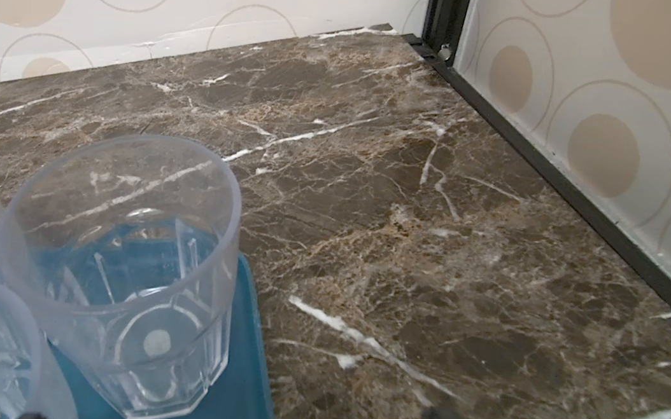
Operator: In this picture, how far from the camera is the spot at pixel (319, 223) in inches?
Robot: 10.7 inches
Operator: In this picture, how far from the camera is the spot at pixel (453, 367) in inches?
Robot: 8.6 inches
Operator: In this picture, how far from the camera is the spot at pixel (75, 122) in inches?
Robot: 12.9 inches
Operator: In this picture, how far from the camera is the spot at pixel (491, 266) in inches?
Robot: 10.3 inches
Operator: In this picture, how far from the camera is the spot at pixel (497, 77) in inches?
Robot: 18.1 inches
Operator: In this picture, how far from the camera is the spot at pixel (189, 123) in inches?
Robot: 13.3 inches
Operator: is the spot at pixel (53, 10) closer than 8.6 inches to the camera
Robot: no
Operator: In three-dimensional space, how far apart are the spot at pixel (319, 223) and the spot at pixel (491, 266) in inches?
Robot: 3.7 inches
